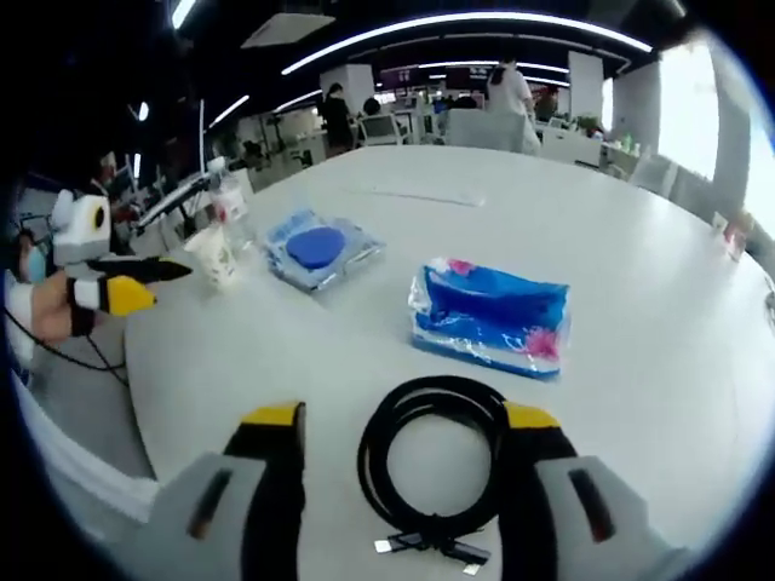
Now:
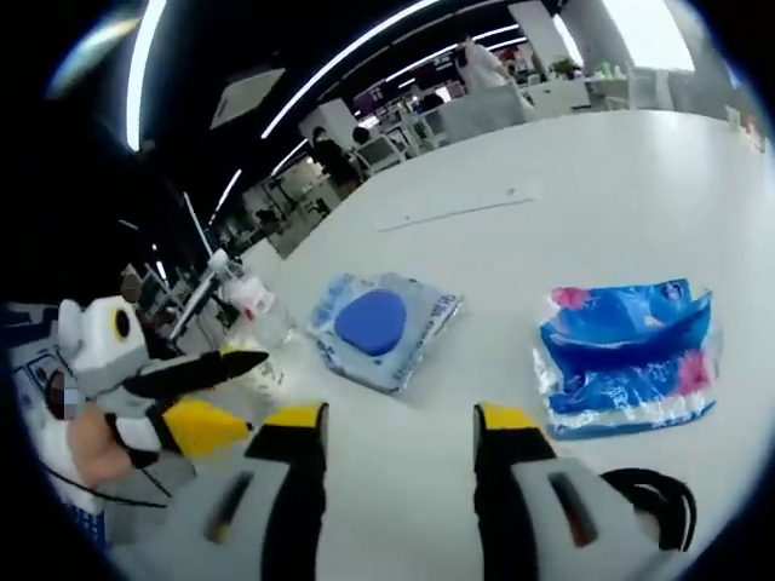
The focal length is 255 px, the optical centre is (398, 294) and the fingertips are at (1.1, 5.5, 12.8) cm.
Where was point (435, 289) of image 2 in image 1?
[370, 236]
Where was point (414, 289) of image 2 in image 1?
[356, 234]
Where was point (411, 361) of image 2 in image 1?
[333, 272]
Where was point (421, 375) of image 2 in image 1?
[338, 287]
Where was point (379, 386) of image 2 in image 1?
[303, 285]
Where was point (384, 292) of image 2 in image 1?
[333, 230]
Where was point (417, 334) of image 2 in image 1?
[344, 259]
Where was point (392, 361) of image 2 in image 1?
[320, 273]
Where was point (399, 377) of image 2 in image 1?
[320, 280]
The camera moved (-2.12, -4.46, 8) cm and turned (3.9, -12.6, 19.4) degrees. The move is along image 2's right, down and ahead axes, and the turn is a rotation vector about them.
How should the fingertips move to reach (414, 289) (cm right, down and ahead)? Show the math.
In image 1: (356, 234)
Lens distortion: too large to triangulate
Estimated depth ≈ 27.0 cm
Right of the camera = (x - centre x) · depth / focal length = (414 - 398) · 27.0 / 255 = 1.7 cm
Down from the camera = (y - centre y) · depth / focal length = (289 - 294) · 27.0 / 255 = -0.5 cm
Offset = (right, down, depth) - fingertips = (1.7, -0.5, 27.0) - (1.1, 5.5, 12.8) = (0.6, -6.0, 14.2) cm
Between the fingers? no
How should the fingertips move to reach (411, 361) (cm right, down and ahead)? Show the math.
In image 1: (333, 272)
Lens distortion: small
Corrected for the turn = (333, 272) rotated by (-3.9, 12.6, -19.4) degrees = (389, 302)
Parallax in y = 302 - 361 = -59 px
Pixels from centre = 302 - 294 = 8 px
Depth = (focal length · move down - pixels from centre · move ahead) / parallax = (255 · (-4.46) - 8 · 8) / (-59) = (-1137.3 - 64) / (-59) = -1201.3 / (-59) = 20.4 cm
Right of the camera ≈ 1.0 cm
Down from the camera ≈ 5.5 cm
Offset = (right, down, depth) - fingertips = (1.0, 5.5, 20.4) - (1.1, 5.5, 12.8) = (-0.1, 0.0, 7.6) cm
Between the fingers? no
